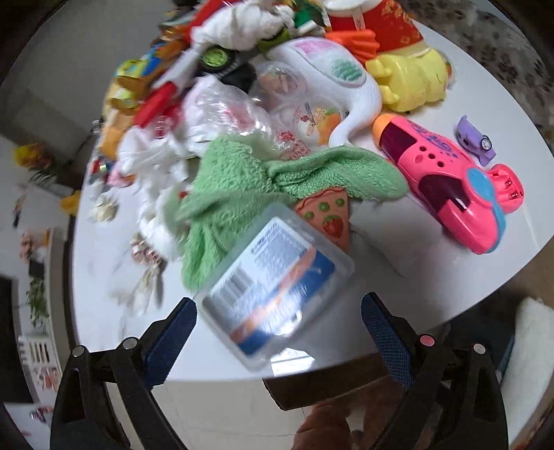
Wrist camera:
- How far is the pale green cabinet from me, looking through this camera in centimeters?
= not in frame
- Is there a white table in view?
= yes
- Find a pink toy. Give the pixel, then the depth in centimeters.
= (449, 183), 9.2 centimetres
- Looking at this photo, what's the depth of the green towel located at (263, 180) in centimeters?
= 11.9
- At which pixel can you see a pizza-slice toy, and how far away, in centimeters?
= (328, 215), 12.5 centimetres
